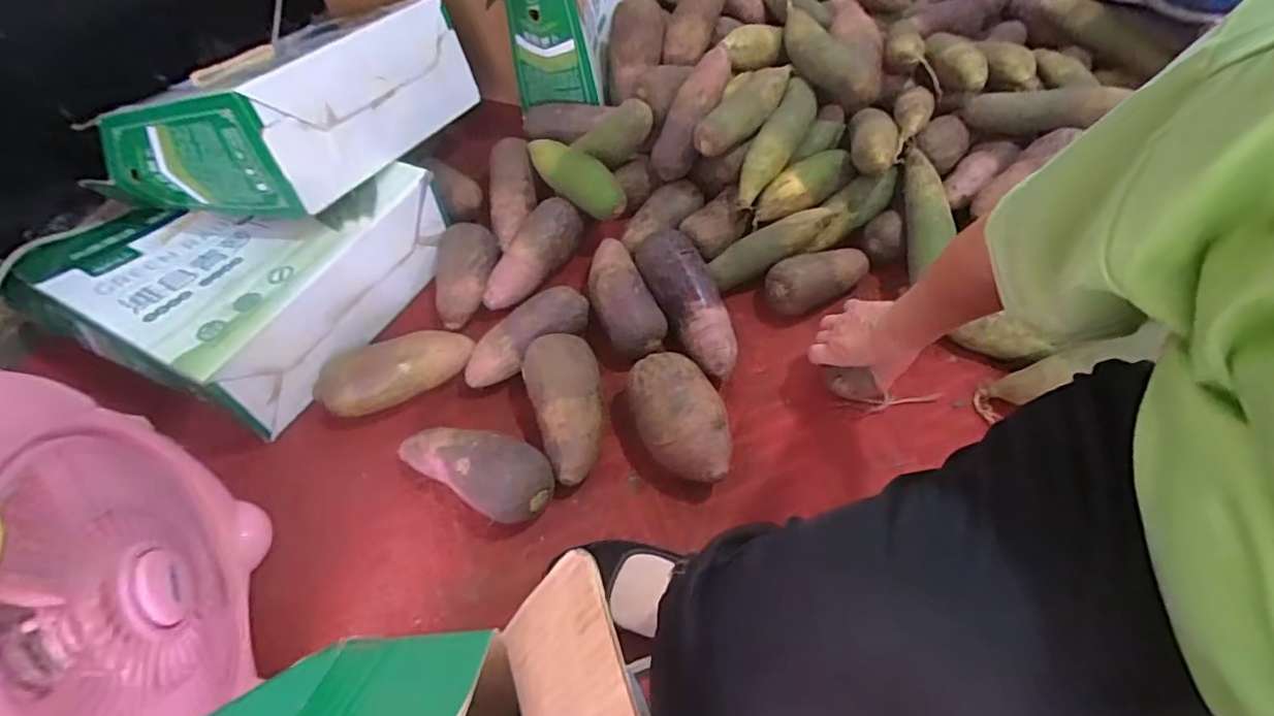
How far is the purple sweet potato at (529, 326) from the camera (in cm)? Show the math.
Endpoints: (464, 379), (587, 300)
Real size ≈ 17.8 cm
Size in pixels = √((587 - 464)² + (379 - 300)²) = 146 px
Focal length ≈ 610 px
Distance from the camera = focal length × real size / size in pixels = 610 × 17.8 / 146 = 74.4 cm
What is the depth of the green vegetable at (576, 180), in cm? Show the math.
Endpoints: (527, 144), (625, 209)
Real size ≈ 15.8 cm
Size in pixels = √((625 - 527)² + (209 - 144)²) = 118 px
Distance from the camera = focal length × real size / size in pixels = 610 × 15.8 / 118 = 81.7 cm
